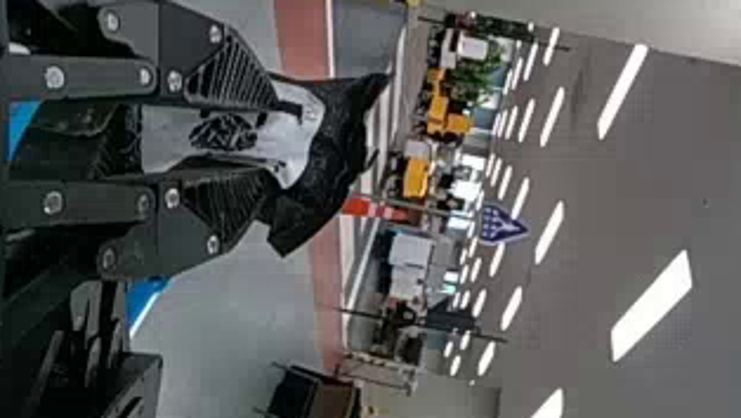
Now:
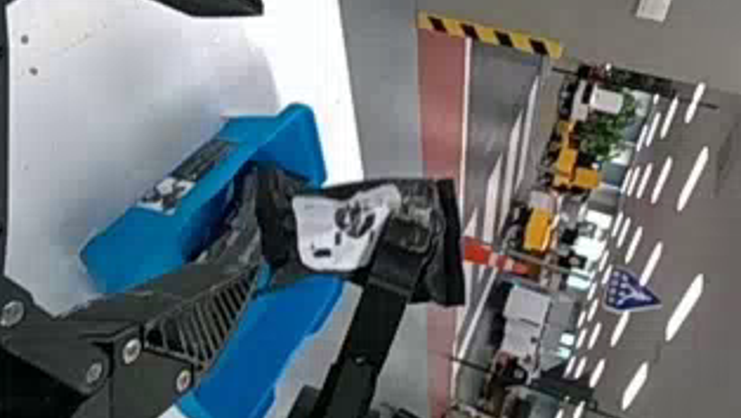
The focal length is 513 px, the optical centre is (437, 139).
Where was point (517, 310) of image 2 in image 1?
[402, 256]
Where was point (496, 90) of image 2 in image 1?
[363, 41]
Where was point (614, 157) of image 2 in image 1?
[484, 102]
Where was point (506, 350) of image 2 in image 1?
[394, 295]
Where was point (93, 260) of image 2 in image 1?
out of view
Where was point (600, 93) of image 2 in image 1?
[466, 41]
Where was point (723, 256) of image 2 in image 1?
[579, 183]
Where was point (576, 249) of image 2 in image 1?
[454, 192]
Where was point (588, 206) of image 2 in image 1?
[463, 151]
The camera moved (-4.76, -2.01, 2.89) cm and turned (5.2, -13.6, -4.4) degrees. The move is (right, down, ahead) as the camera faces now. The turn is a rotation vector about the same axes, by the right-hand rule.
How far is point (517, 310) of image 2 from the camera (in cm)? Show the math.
Same point in image 1: (402, 256)
Lens distortion: small
Without the rotation = (402, 256) rotated by (-5.2, 13.6, 4.4) degrees = (514, 309)
Disparity in x = 514 − 517 = -3 px, too small to triangulate
Estimated depth ≈ 756.7 cm
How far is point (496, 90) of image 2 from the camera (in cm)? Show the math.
Same point in image 1: (363, 41)
Lens distortion: small
Without the rotation = (363, 41) rotated by (-5.2, 13.6, 4.4) degrees = (491, 88)
Disparity in x = 491 − 496 = -5 px, too small to triangulate
Estimated depth ≈ 493.4 cm
